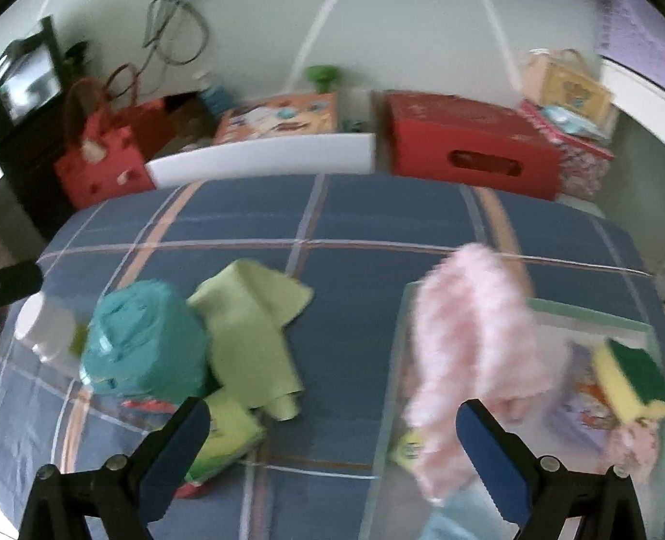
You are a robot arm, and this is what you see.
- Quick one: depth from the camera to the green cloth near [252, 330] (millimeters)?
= 232
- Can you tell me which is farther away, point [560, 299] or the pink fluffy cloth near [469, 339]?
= point [560, 299]
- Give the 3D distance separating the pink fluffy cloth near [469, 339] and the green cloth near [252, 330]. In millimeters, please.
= 164
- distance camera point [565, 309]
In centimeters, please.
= 20.4
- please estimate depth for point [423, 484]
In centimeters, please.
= 13.3
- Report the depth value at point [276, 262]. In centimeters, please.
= 29.5
